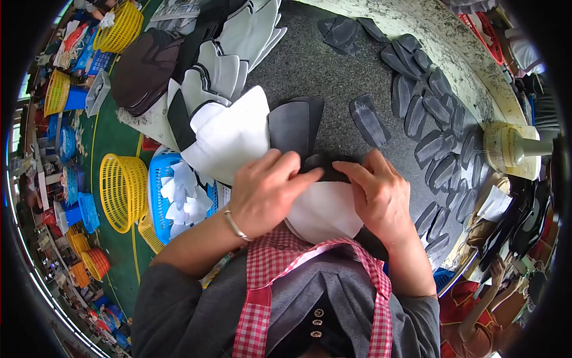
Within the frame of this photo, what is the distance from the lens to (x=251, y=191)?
0.725ft

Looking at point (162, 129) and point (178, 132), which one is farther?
point (162, 129)

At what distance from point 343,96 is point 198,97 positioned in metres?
0.231

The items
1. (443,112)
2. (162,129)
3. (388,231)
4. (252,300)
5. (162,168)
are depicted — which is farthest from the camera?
(162,168)

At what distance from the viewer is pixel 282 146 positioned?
10.61 inches

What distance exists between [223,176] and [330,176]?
0.175 metres

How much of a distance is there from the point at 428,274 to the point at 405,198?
164mm

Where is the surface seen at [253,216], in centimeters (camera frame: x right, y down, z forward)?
(-4.0, 4.7, 22.3)

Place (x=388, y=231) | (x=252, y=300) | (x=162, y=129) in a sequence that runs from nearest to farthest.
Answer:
(x=252, y=300) < (x=388, y=231) < (x=162, y=129)

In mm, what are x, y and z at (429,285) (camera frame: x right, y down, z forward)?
(258, 192, 207)

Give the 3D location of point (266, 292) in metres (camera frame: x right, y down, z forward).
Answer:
(-0.021, 0.125, 0.173)

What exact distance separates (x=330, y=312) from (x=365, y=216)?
0.449 feet

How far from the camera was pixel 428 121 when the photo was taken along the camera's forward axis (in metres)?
0.250

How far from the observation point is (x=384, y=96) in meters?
0.254

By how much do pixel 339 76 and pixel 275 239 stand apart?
11.26 inches

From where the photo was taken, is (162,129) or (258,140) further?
(162,129)

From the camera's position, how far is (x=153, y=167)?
76.3 centimetres

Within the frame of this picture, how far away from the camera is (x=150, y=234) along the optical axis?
43.11 inches

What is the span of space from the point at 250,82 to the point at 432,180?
0.378 meters

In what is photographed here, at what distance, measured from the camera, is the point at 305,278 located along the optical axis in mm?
194

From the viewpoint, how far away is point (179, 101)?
27.4 centimetres

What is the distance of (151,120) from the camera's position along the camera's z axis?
0.310 metres

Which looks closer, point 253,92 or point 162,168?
point 253,92
